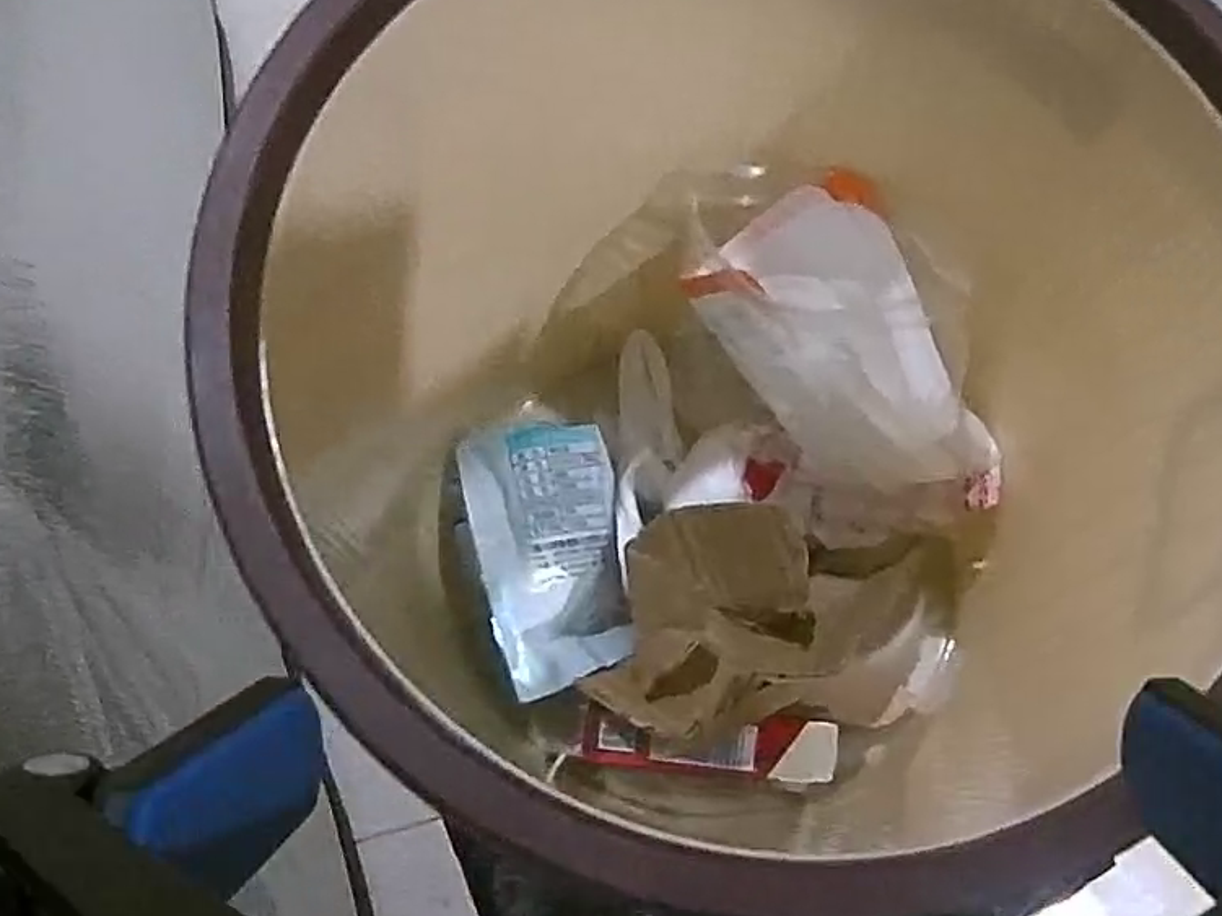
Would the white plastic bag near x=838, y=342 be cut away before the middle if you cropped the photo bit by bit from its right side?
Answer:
yes
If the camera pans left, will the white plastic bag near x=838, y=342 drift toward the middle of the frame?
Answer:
no
